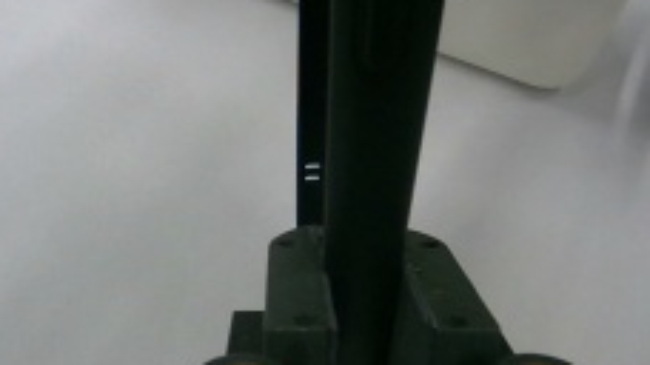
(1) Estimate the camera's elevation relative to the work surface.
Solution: 0.172 metres
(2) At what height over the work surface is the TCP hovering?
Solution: 0.080 metres
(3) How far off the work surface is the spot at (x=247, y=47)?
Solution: 0.000 metres
